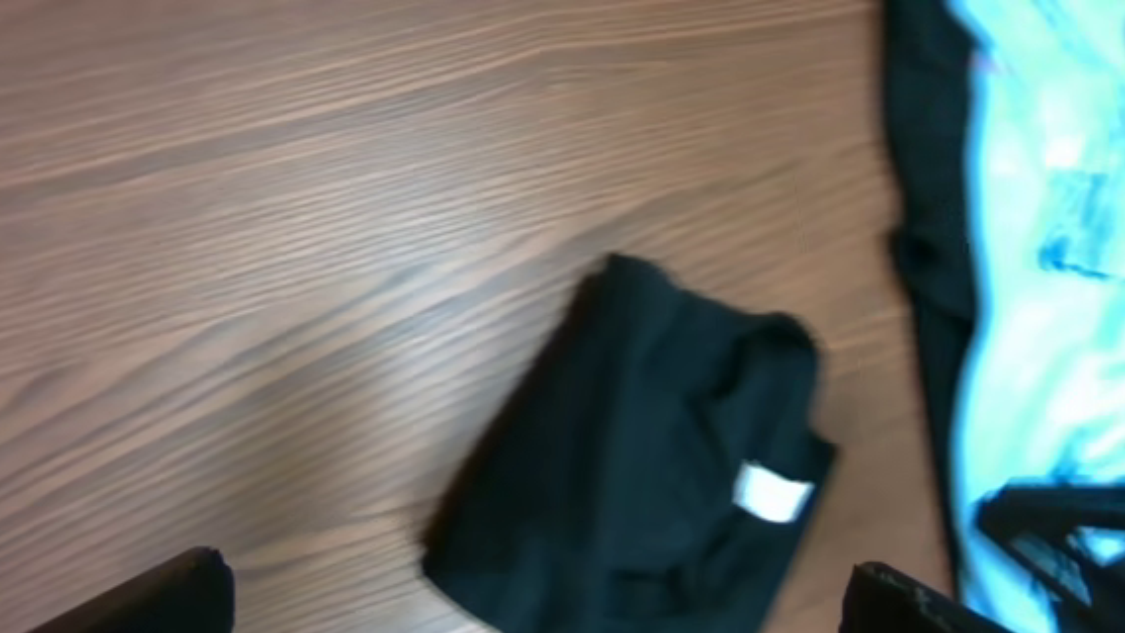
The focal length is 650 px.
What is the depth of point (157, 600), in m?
0.077
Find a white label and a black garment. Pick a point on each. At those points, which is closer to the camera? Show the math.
White label: pixel (770, 495), depth ≈ 35.0 cm
Black garment: pixel (600, 550), depth ≈ 29.6 cm
Compare the depths: 29.6 < 35.0
Closer: black garment
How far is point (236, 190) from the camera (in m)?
0.337
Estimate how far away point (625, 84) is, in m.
0.397
